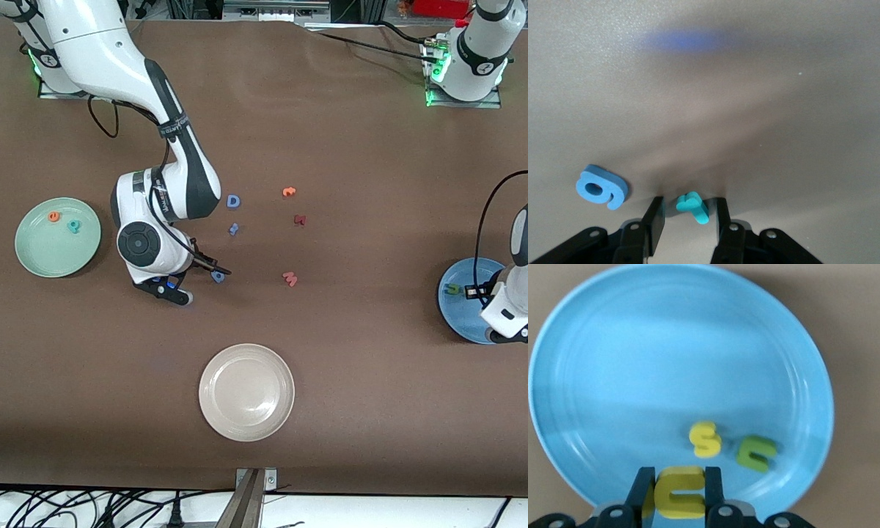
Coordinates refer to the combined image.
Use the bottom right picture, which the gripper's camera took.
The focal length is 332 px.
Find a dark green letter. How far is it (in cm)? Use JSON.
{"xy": [756, 452], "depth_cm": 23.3}
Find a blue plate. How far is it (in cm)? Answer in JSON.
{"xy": [637, 350], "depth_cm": 22.1}
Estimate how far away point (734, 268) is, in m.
0.200
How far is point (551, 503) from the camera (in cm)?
28.3
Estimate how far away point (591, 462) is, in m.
0.246
